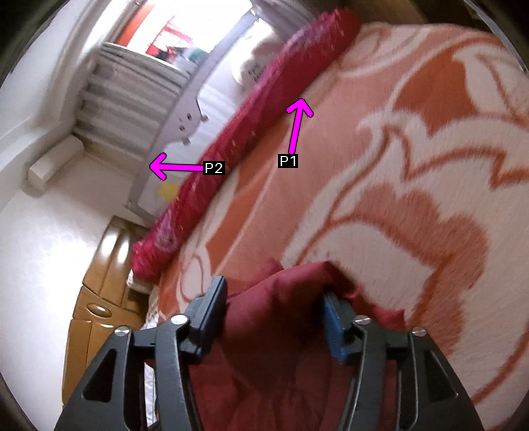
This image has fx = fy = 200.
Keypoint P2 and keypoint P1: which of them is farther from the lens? keypoint P2
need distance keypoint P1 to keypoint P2 about 125.0 centimetres
